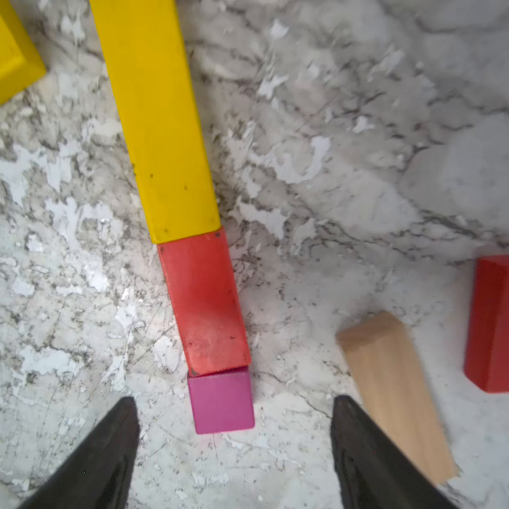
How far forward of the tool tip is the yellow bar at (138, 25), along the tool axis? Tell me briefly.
Looks like 63 mm.
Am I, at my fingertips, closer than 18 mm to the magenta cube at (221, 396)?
no
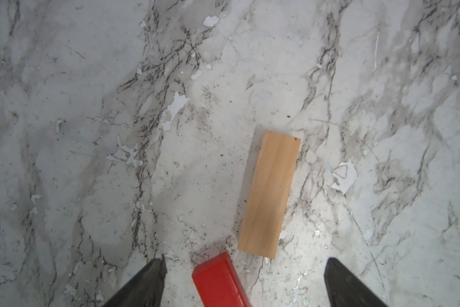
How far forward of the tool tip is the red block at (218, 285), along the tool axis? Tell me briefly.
Looks like 25 mm.
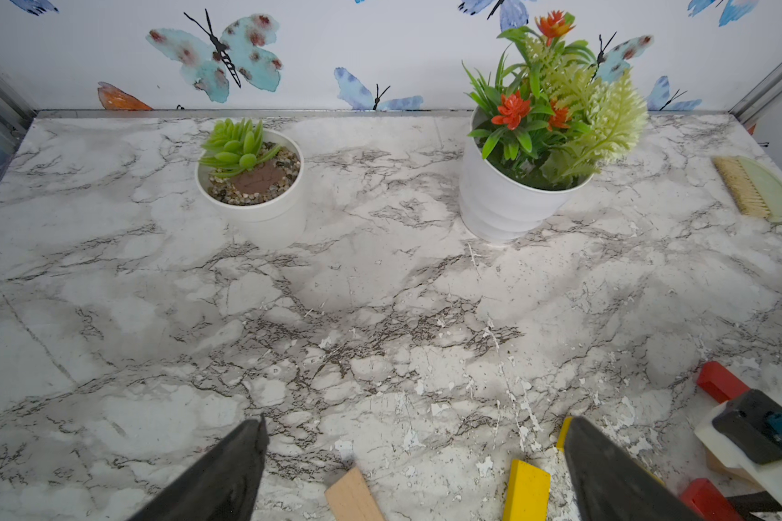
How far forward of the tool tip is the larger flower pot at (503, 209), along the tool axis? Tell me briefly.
Looks like 232 mm.
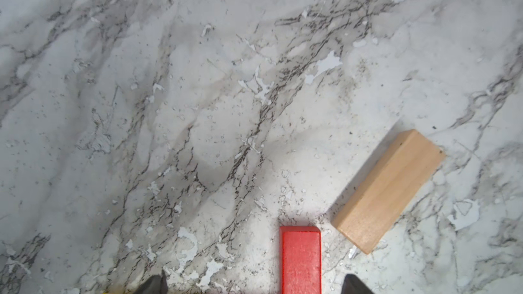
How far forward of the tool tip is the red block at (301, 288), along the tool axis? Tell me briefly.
Looks like 42 mm.
